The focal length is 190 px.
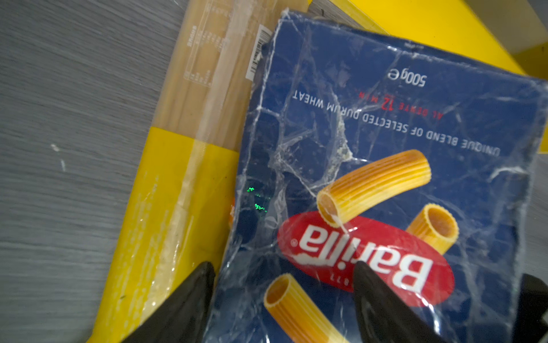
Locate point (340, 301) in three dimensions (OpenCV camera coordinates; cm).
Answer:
(2.9, 6.3, 9.4)

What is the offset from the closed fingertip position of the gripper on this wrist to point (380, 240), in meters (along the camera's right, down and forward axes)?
(0.050, -0.016, 0.000)

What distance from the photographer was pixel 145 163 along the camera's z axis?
125 mm

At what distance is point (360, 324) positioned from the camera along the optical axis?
0.09 m

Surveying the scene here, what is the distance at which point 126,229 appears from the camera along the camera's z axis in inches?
4.81

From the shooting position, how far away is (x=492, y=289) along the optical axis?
91 millimetres

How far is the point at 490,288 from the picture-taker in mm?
91

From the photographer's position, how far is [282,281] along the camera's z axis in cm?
9.4

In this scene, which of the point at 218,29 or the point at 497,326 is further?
the point at 218,29

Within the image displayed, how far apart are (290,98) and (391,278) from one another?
0.10m

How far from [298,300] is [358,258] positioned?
3.5 cm

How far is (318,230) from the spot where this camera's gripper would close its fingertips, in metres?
0.03

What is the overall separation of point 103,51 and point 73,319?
16.7 centimetres

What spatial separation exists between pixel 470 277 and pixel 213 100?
0.17 m

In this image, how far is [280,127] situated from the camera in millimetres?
93

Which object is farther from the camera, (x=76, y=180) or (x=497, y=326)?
(x=76, y=180)

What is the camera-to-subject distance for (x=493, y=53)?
279 millimetres

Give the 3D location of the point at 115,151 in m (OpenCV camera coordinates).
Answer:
(-0.113, -0.008, 0.131)

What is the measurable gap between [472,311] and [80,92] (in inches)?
9.70

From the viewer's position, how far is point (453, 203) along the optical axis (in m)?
0.09

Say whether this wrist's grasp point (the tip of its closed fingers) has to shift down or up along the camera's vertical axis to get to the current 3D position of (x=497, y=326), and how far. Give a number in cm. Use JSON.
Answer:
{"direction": "down", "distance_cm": 2.1}

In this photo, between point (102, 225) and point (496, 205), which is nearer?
point (496, 205)

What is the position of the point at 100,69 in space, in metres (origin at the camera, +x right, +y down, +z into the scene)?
(-0.119, -0.058, 0.125)

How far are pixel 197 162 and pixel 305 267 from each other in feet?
0.29

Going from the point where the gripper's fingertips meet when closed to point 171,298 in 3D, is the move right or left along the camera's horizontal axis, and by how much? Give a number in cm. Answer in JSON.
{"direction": "left", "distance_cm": 3.8}
